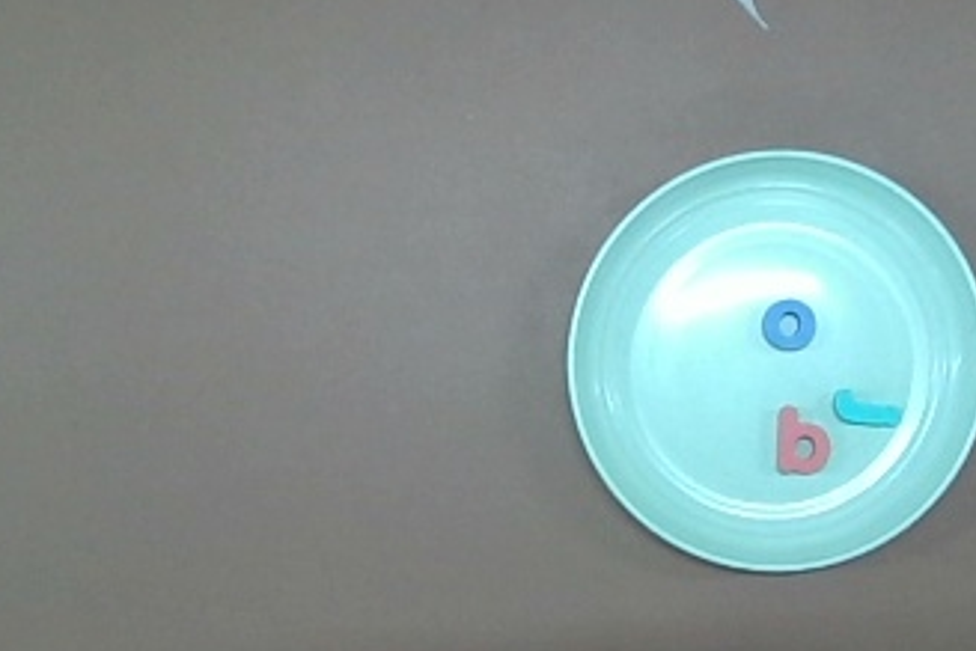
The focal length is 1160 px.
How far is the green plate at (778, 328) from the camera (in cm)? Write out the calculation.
True size ≈ 19.6 cm
Edge pixels: (779, 153), (779, 569)
Apparent size = 569 - 153 = 416 px
Depth = focal length * true size / apparent size = 1160 * 19.6 / 416 = 54.7 cm
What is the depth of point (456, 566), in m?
0.57
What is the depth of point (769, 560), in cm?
55.1
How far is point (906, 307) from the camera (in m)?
0.55
